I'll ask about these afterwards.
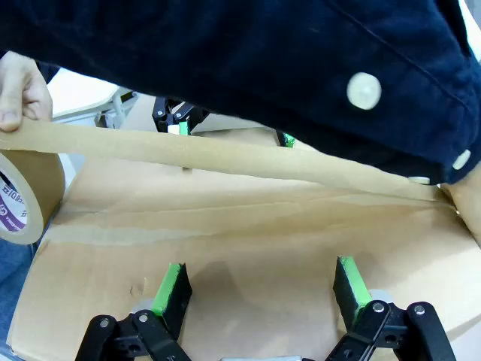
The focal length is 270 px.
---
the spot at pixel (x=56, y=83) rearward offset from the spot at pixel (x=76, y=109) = 276 millimetres
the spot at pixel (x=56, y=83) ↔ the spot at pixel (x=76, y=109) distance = 494 millimetres
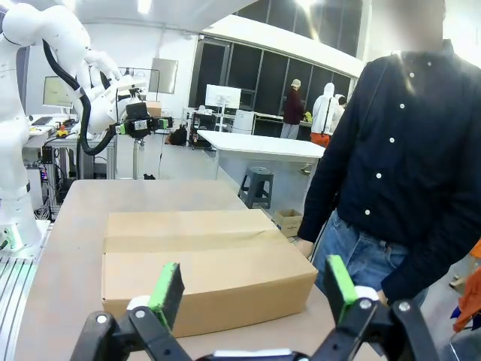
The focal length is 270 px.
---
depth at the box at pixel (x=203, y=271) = 405 millimetres
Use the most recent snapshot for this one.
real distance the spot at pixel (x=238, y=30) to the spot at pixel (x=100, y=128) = 5828 millimetres
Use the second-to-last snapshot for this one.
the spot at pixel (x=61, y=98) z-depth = 783 millimetres
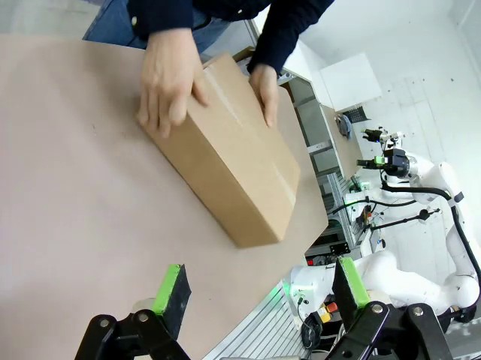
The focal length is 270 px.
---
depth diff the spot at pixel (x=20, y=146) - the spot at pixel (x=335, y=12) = -1667 millimetres
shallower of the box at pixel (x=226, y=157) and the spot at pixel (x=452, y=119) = the box at pixel (x=226, y=157)
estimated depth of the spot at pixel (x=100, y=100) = 389 millimetres
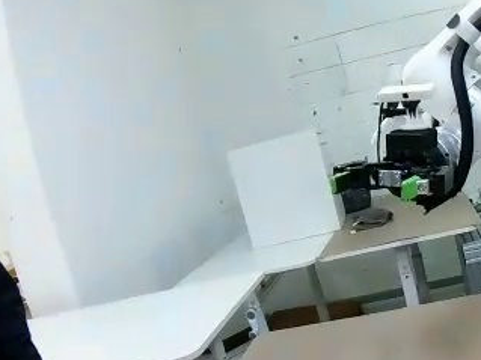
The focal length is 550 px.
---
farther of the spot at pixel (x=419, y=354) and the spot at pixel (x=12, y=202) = the spot at pixel (x=12, y=202)
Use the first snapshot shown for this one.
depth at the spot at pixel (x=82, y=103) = 715 millimetres
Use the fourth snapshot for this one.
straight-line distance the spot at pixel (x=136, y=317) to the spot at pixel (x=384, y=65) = 2262 millimetres
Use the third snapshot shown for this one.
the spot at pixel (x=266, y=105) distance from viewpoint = 605 millimetres
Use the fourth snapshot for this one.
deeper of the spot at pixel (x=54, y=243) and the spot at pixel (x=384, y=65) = the spot at pixel (x=384, y=65)
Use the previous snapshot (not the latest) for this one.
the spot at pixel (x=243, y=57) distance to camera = 2497 millimetres
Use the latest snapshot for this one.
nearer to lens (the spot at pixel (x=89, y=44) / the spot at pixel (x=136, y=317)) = the spot at pixel (x=136, y=317)
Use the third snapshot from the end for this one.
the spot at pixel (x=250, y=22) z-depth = 5423 millimetres
